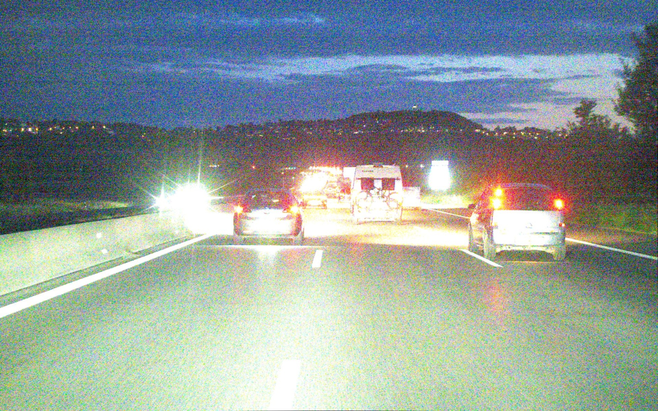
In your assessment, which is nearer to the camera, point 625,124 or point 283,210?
point 283,210

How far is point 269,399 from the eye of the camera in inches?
328

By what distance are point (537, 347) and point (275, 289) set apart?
6.65 m

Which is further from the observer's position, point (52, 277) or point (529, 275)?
point (529, 275)

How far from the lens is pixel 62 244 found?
1954 centimetres

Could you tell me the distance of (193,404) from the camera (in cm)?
815

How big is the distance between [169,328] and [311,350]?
2136 millimetres

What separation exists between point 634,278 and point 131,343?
1111 centimetres

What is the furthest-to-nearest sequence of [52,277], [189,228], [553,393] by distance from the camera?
[189,228], [52,277], [553,393]

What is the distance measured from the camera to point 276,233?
1131 inches

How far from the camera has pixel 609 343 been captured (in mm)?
11523

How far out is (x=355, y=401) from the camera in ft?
27.2

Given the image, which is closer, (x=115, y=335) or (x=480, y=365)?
(x=480, y=365)

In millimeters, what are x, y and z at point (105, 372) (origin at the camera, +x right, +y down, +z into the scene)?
(-1803, 1387, 9561)

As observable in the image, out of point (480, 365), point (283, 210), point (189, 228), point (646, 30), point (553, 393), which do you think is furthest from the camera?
point (646, 30)

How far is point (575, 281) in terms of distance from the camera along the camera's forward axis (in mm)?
19097

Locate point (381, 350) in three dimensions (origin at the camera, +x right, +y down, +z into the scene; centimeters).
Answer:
(51, 139, 1098)

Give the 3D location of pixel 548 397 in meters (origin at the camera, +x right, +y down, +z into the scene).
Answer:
(1.62, 1.42, 8.60)

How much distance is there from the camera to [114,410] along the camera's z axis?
7.85 m

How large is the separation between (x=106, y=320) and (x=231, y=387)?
4652 mm

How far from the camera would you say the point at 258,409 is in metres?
8.03

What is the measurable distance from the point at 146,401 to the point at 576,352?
446 centimetres

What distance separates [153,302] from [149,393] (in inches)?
259
